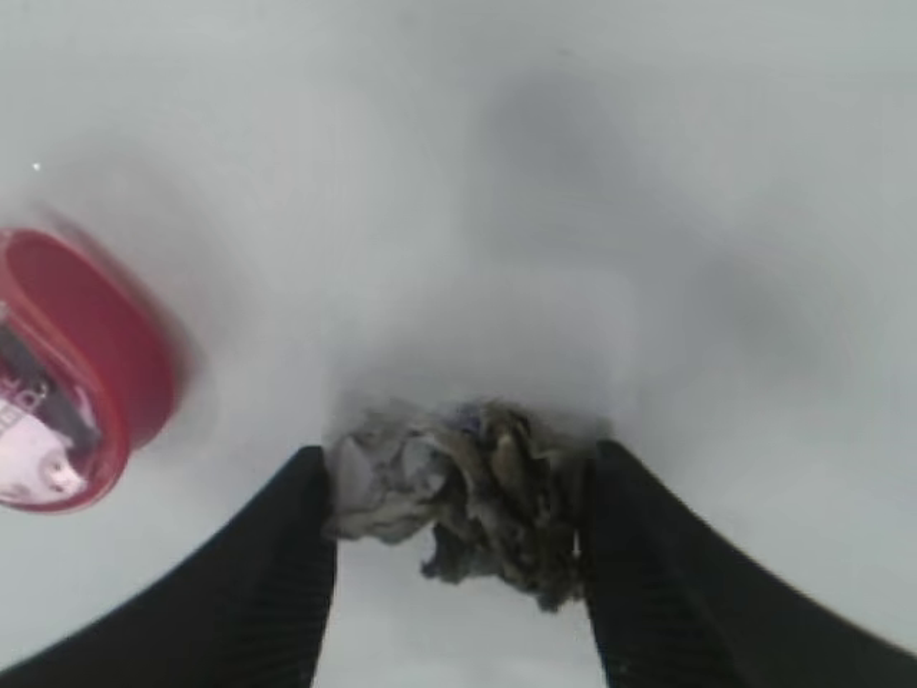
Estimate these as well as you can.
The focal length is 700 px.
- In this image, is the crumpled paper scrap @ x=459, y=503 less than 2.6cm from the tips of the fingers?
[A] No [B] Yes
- [B]
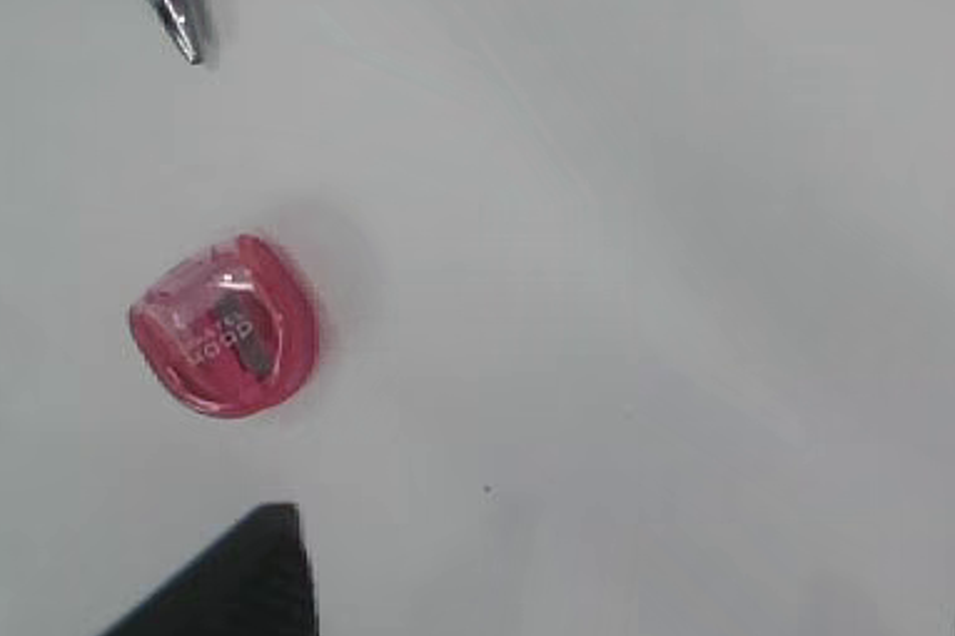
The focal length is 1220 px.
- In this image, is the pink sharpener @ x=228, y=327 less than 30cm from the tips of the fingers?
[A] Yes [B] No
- [A]
